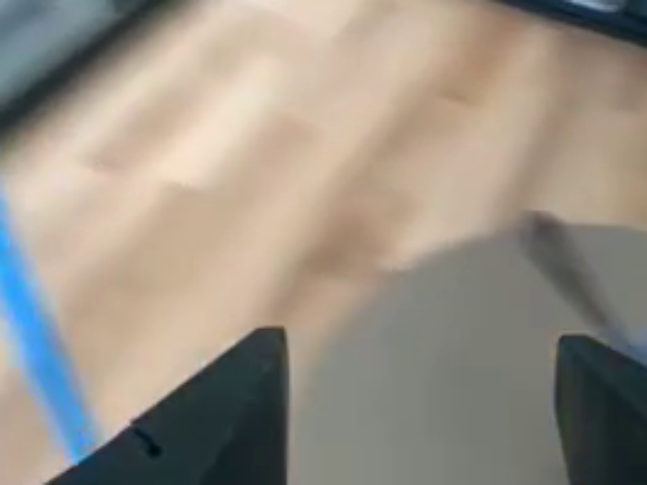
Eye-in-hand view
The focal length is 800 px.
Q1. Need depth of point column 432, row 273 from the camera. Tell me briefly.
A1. Looks like 19.0 inches.

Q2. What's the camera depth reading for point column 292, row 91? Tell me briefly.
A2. Approximately 23.3 inches.

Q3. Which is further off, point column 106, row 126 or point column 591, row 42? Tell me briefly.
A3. Point column 591, row 42, it's more distant.

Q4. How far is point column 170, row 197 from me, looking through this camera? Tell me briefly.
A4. I'd estimate 20.4 inches.

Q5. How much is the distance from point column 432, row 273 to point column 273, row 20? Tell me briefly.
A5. They're about 11.1 inches apart.

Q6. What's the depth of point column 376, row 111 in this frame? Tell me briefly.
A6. Roughly 22.9 inches from the viewpoint.

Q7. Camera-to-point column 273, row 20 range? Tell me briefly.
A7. About 25.6 inches from the camera.

